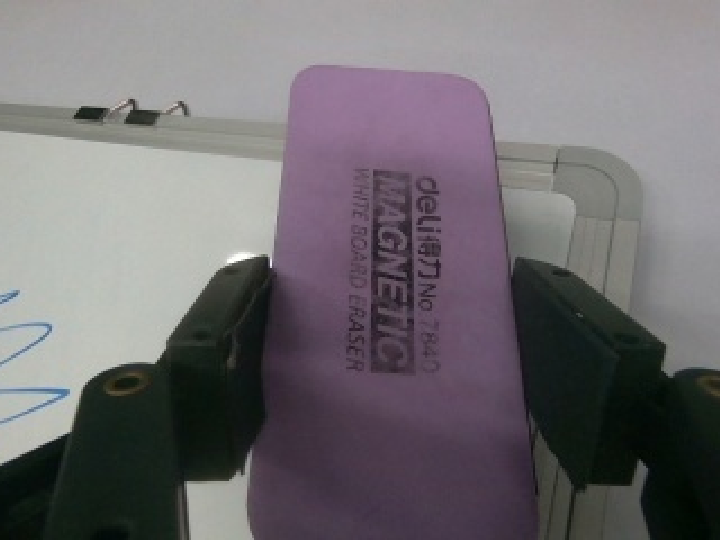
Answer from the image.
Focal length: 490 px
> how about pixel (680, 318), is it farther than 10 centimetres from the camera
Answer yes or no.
yes
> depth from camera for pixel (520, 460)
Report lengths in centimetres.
Somewhere near 8.4 centimetres.
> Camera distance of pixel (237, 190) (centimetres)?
About 18.8 centimetres.
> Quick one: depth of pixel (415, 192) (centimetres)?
Maybe 10.5 centimetres.
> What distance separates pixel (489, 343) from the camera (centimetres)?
9.2 centimetres.
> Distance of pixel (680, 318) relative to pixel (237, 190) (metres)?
Looks like 0.152 metres.
